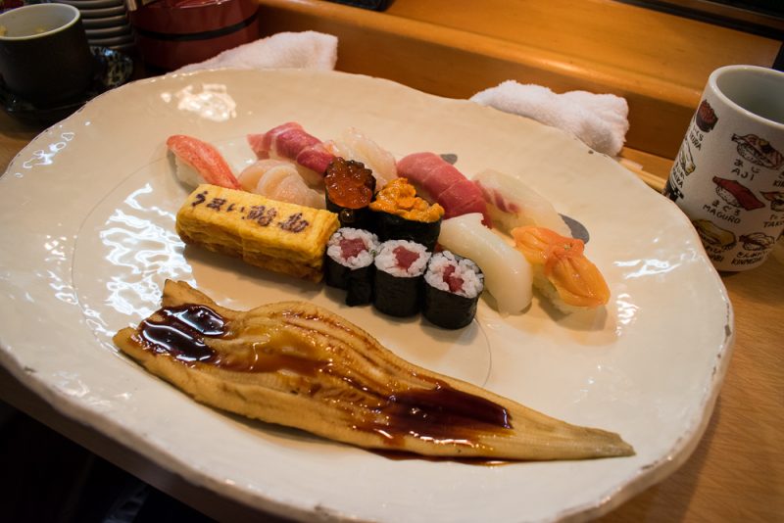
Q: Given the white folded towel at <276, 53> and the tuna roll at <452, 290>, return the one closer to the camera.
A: The tuna roll
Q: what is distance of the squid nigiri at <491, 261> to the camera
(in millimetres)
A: 341 mm
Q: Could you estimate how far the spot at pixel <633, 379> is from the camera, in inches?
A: 12.0 in
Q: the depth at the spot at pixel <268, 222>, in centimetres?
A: 35.0 cm
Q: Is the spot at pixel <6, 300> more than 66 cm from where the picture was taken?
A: No
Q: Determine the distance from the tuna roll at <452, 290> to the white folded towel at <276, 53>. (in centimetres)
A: 22.7 cm
